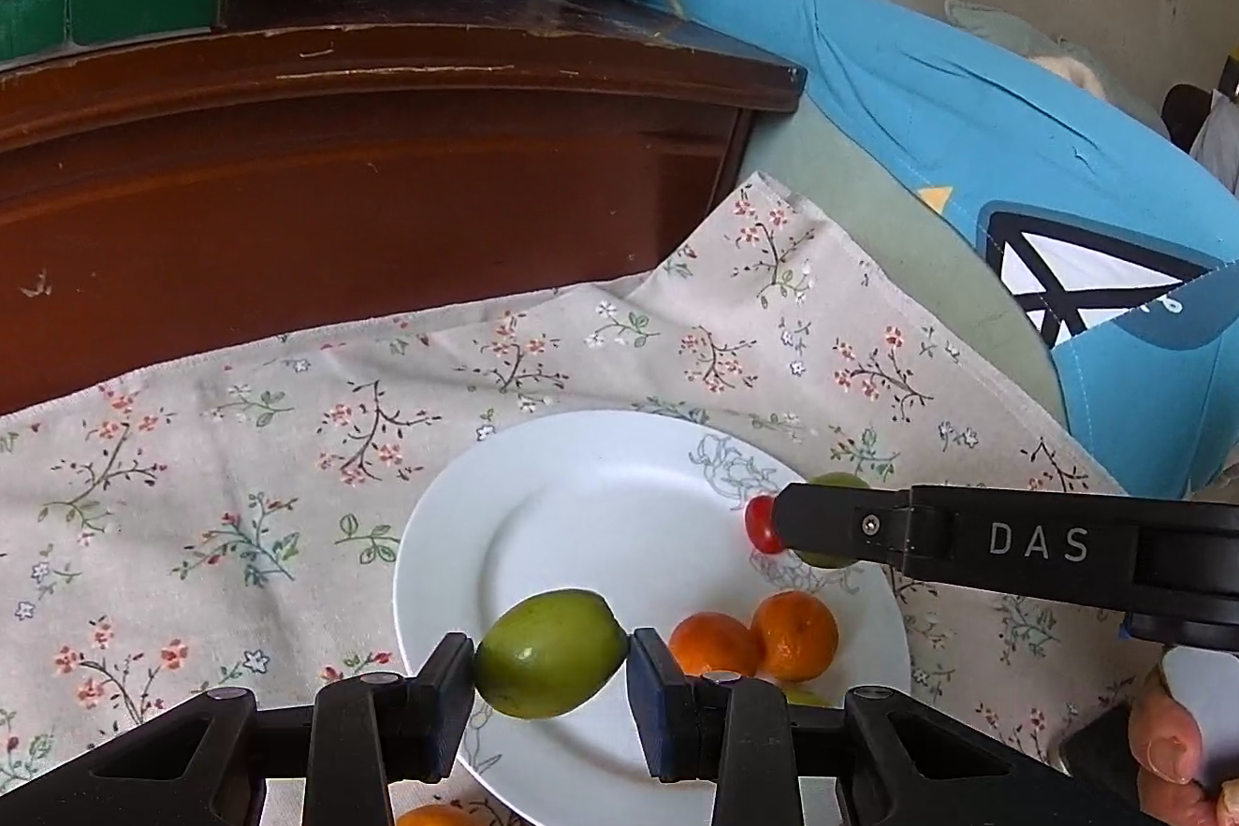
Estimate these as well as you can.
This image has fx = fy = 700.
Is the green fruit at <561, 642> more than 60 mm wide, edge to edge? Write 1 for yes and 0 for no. 0
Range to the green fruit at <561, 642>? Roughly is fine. 143 mm.
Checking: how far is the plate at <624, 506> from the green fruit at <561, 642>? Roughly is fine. 160 mm.
